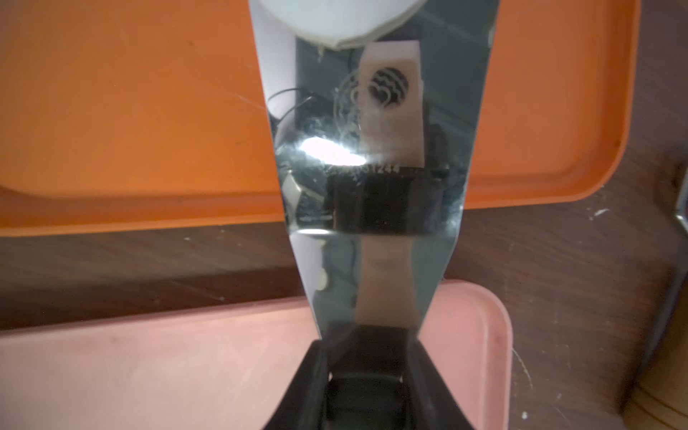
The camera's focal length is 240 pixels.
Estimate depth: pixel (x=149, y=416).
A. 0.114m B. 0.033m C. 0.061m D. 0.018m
A. 0.114m
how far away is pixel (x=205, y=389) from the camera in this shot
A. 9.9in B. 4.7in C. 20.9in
B. 4.7in
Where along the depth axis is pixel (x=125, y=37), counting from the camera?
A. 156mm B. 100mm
B. 100mm
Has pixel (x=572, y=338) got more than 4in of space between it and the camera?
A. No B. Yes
B. Yes
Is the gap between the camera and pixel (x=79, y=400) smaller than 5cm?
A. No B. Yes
A. No
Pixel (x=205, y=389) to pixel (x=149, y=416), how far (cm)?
2.5cm
